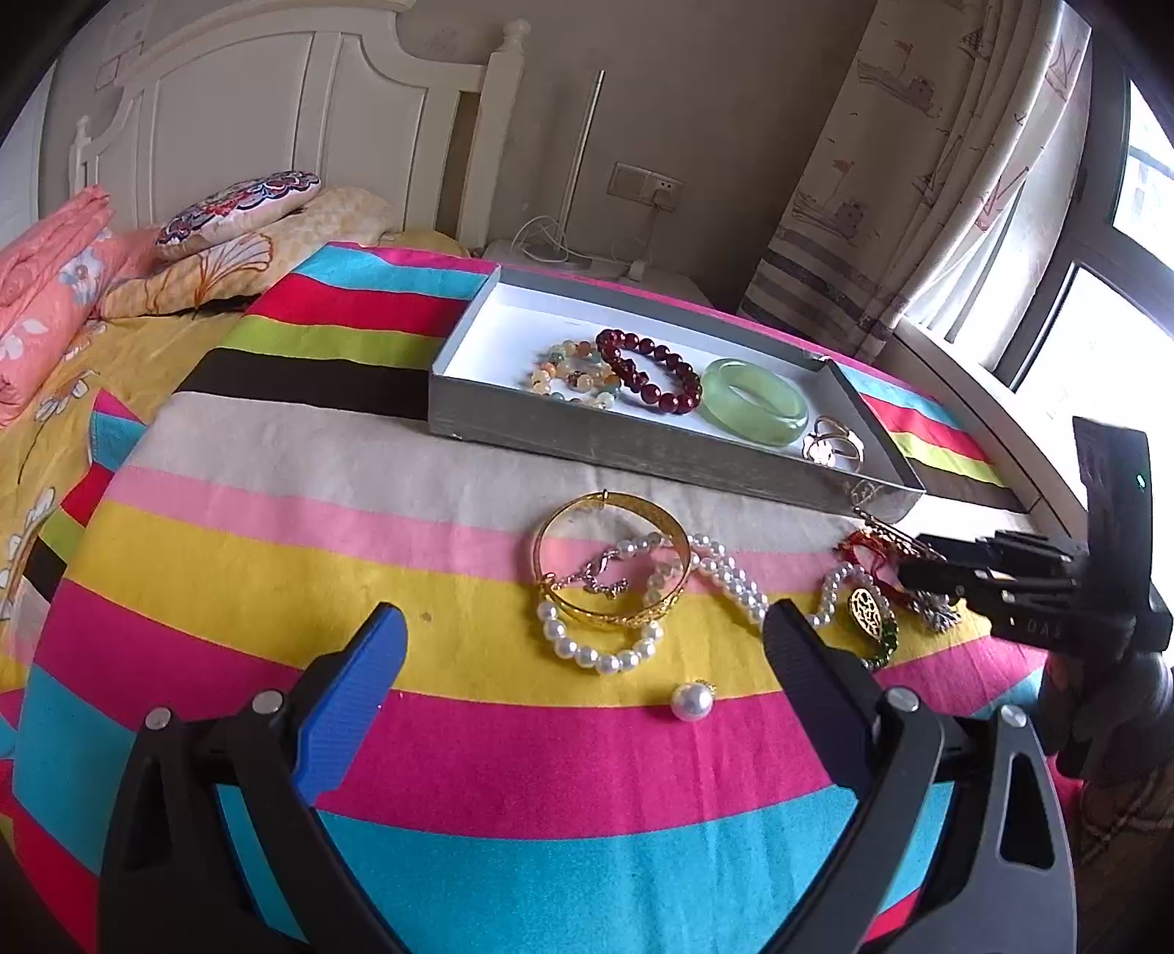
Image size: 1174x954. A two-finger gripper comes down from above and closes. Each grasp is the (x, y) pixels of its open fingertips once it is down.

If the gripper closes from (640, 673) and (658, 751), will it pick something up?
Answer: No

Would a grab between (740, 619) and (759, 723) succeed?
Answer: No

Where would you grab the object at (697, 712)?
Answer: [[682, 659], [701, 752]]

